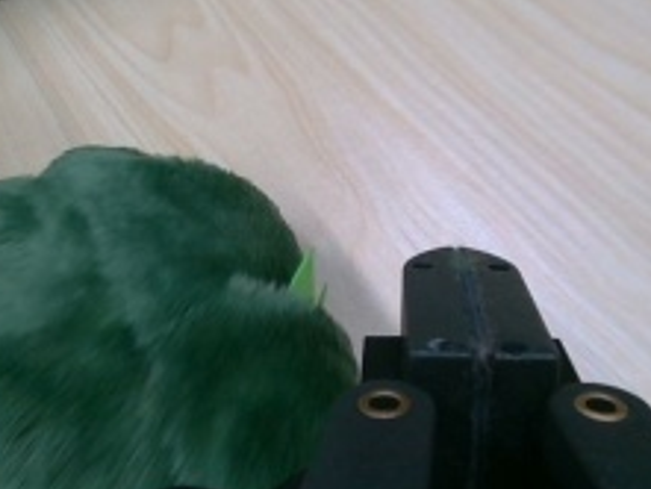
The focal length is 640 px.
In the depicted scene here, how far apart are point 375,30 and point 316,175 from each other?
0.07 meters

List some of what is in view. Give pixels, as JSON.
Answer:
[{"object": "toy", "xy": [48, 387]}]

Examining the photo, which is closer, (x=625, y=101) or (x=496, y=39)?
(x=625, y=101)

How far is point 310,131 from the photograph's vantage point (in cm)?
23.2

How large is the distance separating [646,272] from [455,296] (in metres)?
0.12

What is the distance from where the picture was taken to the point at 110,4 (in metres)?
0.30

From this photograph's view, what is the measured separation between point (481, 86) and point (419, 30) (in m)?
0.04

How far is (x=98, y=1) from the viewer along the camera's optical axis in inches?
11.82

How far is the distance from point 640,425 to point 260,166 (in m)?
0.18

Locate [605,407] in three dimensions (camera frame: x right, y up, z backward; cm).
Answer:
(3.1, -1.8, -6.8)

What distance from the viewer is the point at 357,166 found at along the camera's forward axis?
0.719ft

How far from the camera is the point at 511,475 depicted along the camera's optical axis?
75 millimetres

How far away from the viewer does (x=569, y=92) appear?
220mm

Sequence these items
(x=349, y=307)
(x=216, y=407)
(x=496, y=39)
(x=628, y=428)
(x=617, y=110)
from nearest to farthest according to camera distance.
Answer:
(x=628, y=428)
(x=216, y=407)
(x=349, y=307)
(x=617, y=110)
(x=496, y=39)

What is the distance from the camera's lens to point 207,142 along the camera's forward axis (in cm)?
23.8

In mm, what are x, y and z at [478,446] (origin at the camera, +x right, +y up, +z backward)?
(18, -24, -75)

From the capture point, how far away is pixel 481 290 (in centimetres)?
9.1

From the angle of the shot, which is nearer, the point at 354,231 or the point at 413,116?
the point at 354,231
